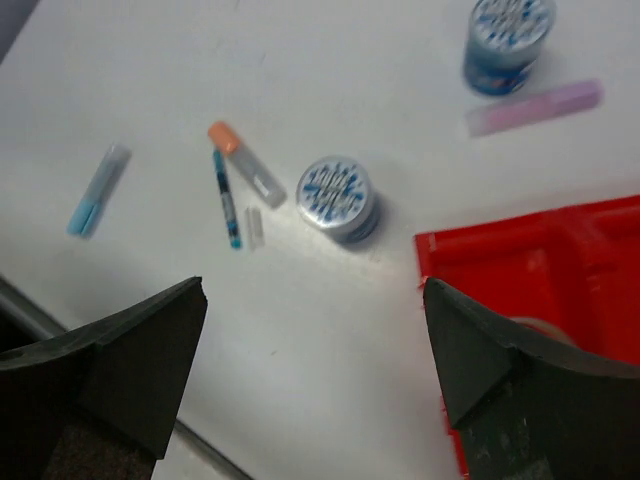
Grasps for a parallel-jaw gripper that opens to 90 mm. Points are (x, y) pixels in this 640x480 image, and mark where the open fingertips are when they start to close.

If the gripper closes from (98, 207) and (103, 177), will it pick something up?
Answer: No

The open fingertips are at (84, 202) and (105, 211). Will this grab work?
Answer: Yes

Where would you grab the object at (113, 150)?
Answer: [[76, 195], [125, 191]]

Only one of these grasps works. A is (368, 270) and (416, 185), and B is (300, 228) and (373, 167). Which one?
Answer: B

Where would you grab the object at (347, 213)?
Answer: [[303, 231], [377, 173]]

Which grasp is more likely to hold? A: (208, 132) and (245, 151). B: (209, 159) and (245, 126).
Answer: B

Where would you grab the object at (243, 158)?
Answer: [[215, 162], [248, 131]]

